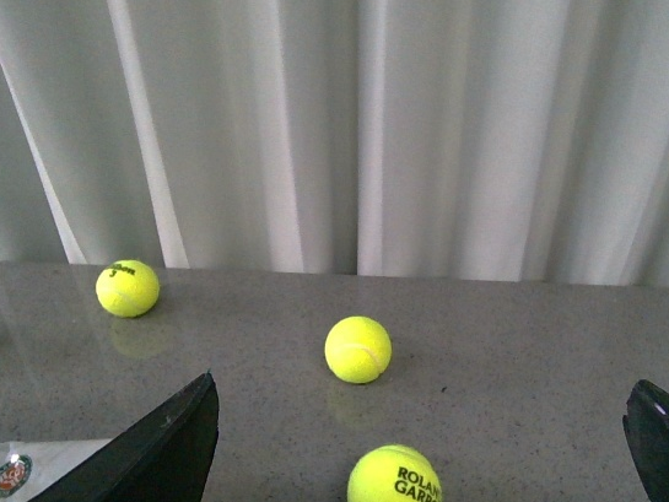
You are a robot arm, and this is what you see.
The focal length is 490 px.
Q1. Along the approach direction, how far is the yellow ball near (393, 482) past the fingertips? Roughly is fine.
A1. 140 mm

